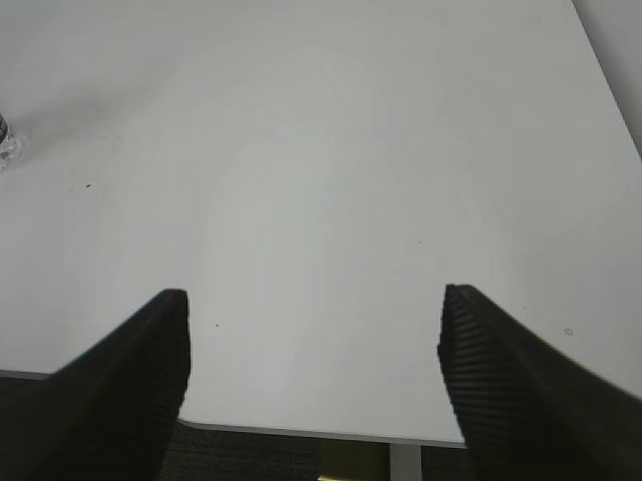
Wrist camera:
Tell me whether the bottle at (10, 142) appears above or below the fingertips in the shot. Above
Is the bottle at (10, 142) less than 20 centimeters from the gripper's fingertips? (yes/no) No
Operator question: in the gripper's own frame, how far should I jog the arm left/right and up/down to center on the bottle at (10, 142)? Left by 26.2 centimeters, down by 4.2 centimeters
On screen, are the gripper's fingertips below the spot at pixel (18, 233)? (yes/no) Yes
